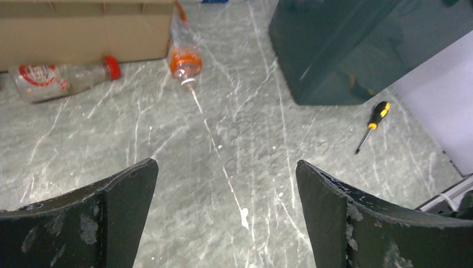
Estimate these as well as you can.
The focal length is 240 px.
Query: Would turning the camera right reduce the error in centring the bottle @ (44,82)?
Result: no
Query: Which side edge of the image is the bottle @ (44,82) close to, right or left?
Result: left
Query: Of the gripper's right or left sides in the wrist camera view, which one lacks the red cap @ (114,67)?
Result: right
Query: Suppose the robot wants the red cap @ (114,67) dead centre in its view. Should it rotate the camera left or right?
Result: left
